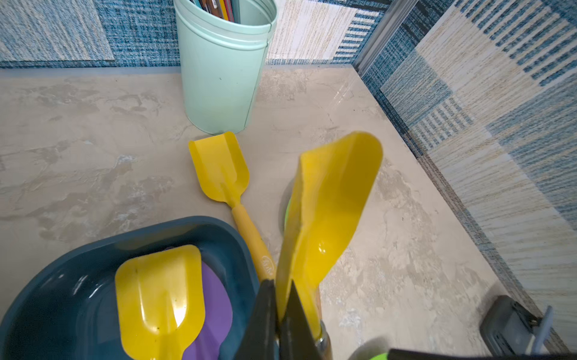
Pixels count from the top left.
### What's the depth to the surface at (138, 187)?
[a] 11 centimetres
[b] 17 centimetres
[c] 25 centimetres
[c] 25 centimetres

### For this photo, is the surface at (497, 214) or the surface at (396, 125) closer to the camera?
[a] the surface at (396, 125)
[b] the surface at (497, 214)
[b] the surface at (497, 214)

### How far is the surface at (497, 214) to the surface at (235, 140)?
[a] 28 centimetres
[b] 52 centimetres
[b] 52 centimetres

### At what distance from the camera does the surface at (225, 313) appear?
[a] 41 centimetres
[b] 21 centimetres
[b] 21 centimetres

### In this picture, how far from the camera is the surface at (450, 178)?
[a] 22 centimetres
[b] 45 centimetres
[b] 45 centimetres

